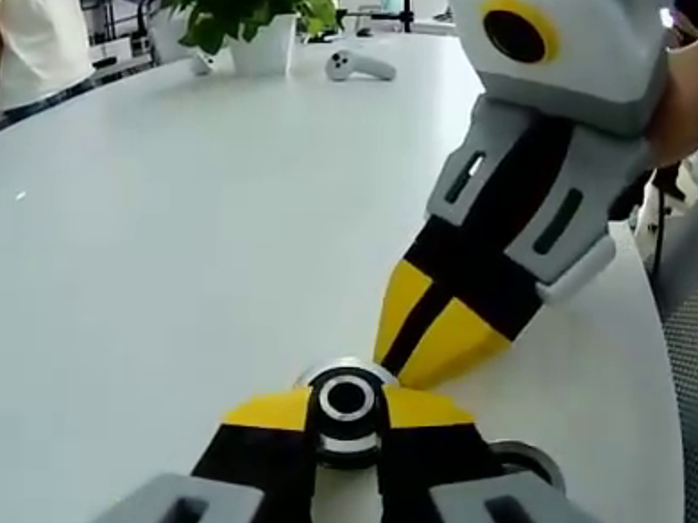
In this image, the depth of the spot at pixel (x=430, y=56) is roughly 93cm.
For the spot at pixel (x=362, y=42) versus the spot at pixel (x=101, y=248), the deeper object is the spot at pixel (x=362, y=42).
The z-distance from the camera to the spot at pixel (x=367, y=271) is 21cm.
